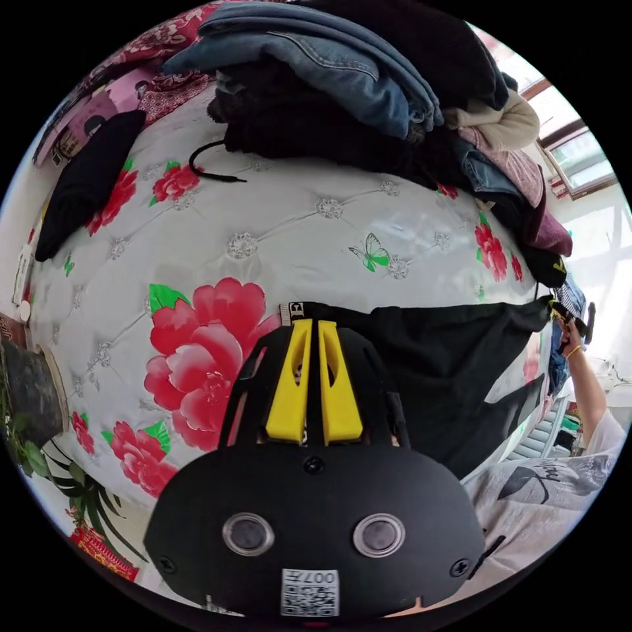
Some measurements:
Find the real distance, not the image one, between the surface at (371, 216) and the surface at (157, 355).
a. 0.425 meters
b. 0.090 meters
c. 0.196 meters
a
Assess if the surface at (440, 185) is at a larger distance from the camera than the surface at (394, 309).
a. No
b. Yes
b
What's the straight distance from the surface at (440, 185) over to the surface at (411, 367)?
a. 1.778 meters
b. 0.258 meters
c. 0.491 meters
d. 0.934 meters
c
